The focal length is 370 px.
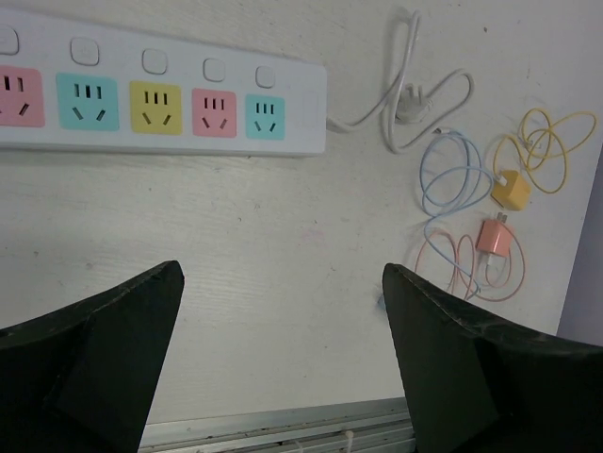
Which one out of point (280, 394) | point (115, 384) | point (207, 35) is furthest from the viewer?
point (280, 394)

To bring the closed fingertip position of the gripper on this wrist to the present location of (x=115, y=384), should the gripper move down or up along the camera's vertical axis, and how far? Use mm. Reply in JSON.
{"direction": "down", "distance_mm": 24}

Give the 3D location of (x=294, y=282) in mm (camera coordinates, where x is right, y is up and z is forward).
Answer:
(0, -53, 371)

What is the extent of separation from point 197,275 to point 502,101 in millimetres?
459

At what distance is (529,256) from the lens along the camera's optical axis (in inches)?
23.21

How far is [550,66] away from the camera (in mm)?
542

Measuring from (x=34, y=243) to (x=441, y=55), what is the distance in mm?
447

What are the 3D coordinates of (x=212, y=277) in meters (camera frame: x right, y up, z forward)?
(-0.072, -0.042, 0.327)

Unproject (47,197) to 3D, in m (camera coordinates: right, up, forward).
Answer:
(-0.173, 0.023, 0.257)

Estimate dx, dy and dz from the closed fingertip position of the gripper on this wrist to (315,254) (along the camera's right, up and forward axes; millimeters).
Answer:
(26, -8, 229)

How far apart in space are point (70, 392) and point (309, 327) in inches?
12.78

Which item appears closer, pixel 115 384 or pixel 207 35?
pixel 115 384

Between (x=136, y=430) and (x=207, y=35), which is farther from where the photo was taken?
(x=207, y=35)

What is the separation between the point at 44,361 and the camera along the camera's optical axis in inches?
2.78

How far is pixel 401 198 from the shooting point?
1.406ft

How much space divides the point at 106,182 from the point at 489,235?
46.8cm

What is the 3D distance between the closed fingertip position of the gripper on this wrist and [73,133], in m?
0.178

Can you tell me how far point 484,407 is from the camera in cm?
7.1

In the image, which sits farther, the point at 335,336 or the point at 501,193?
the point at 501,193

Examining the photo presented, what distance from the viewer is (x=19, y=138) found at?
22.0 cm

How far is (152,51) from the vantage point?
0.817 feet

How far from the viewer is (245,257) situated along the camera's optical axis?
0.340 metres

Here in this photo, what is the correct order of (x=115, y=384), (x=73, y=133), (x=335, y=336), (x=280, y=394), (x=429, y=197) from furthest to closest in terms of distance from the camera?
1. (x=429, y=197)
2. (x=335, y=336)
3. (x=280, y=394)
4. (x=73, y=133)
5. (x=115, y=384)

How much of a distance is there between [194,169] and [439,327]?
25.5cm

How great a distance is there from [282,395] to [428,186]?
280 millimetres

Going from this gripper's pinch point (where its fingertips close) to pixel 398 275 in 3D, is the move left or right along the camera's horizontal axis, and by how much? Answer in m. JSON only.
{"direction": "right", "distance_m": 0.042}

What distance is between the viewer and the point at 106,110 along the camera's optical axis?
0.791 ft
